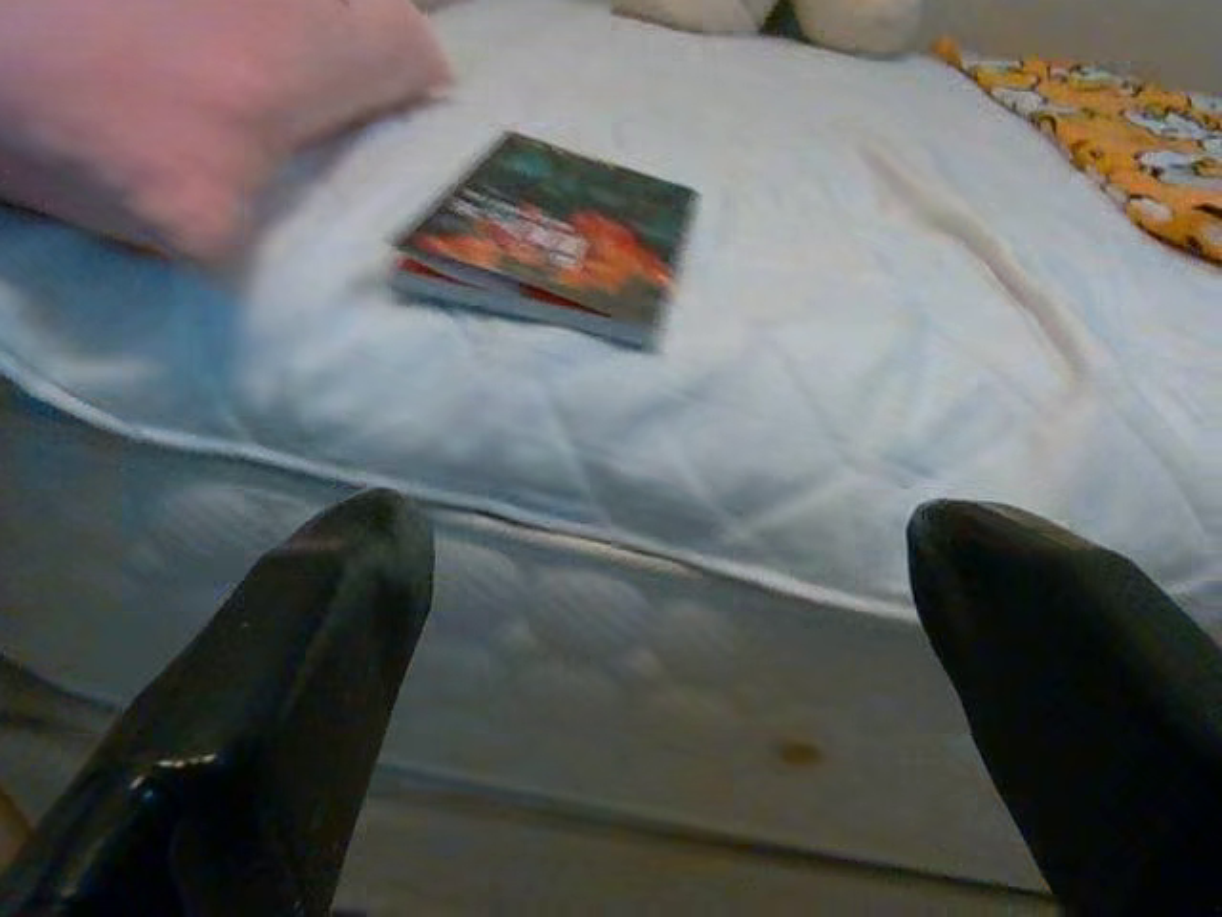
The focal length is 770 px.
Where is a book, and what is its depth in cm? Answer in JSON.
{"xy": [548, 234], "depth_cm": 43.8}
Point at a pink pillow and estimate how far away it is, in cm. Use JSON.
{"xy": [149, 113], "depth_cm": 32.5}
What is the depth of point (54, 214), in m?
0.343
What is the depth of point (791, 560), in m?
0.371
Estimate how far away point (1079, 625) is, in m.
0.070
